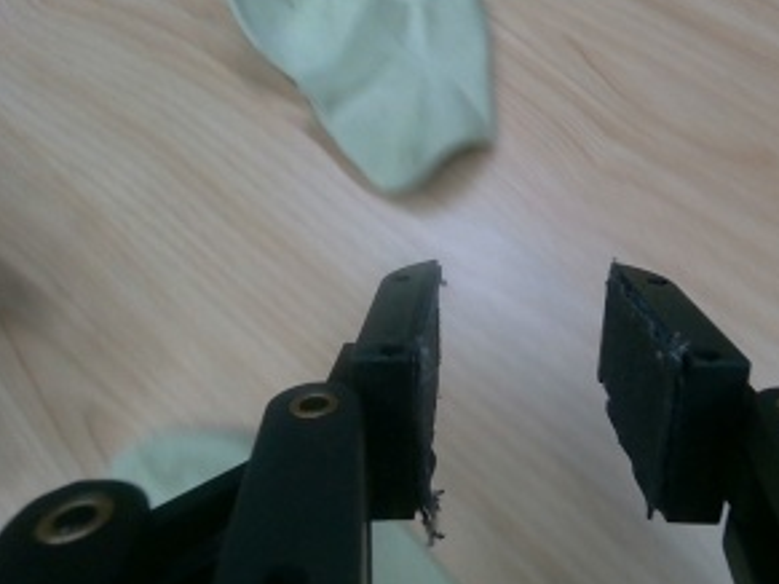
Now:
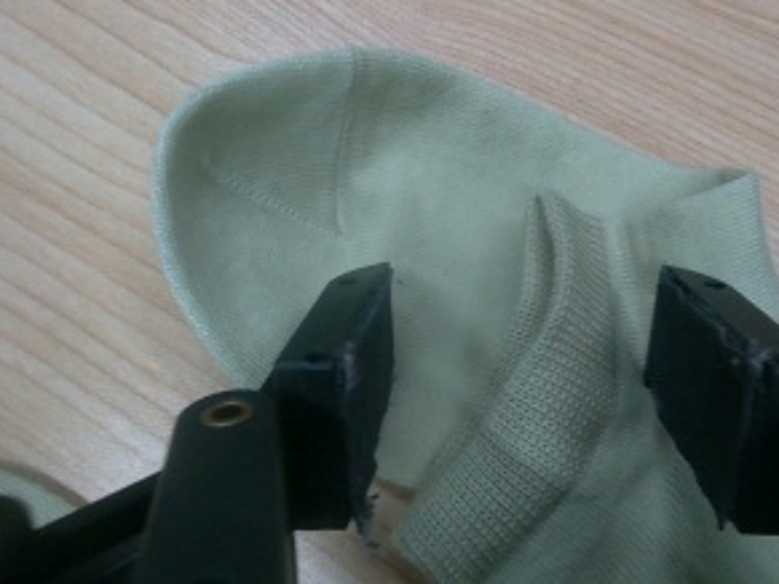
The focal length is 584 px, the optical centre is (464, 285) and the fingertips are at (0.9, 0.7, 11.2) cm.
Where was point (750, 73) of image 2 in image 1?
out of view
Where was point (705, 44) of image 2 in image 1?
[770, 246]
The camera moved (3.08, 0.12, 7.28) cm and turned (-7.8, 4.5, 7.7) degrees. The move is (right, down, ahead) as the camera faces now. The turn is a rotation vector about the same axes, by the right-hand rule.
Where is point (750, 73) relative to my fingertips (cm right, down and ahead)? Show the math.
Match in image 1: out of view, so can't triangulate
Depth: about 13.3 cm
Right of the camera = (x - centre x) * depth / focal length = (750 - 464) * 13.3 / 584 = 6.5 cm
Down from the camera = (y - centre y) * depth / focal length = (73 - 285) * 13.3 / 584 = -4.8 cm
Offset = (right, down, depth) - fingertips = (6.5, -4.8, 13.3) - (0.9, 0.7, 11.2) = (5.6, -5.5, 2.1) cm
Would the fingertips close on that exact spot? no
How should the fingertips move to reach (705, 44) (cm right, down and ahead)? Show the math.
Match in image 1: (770, 246)
Lens distortion: small
With the camera's turn undone = (770, 246) rotated by (7.8, -4.5, -7.7) degrees = (707, 131)
Parallax in y = 131 - 44 = 87 px
Pixels from centre = 131 - 285 = -154 px
Depth = (focal length * move down - pixels from centre * move ahead) / parallax = (584 * 0.12 - (-154) * 7.28) / 87 = (70.08 - (-1121.12)) / 87 = 1191.2 / 87 = 13.7 cm
Right of the camera = (x - centre x) * depth / focal length = (705 - 464) * 13.7 / 584 = 5.7 cm
Down from the camera = (y - centre y) * depth / focal length = (44 - 285) * 13.7 / 584 = -5.7 cm
Offset = (right, down, depth) - fingertips = (5.7, -5.7, 13.7) - (0.9, 0.7, 11.2) = (4.8, -6.4, 2.5) cm
Would the fingertips close on that exact spot? no
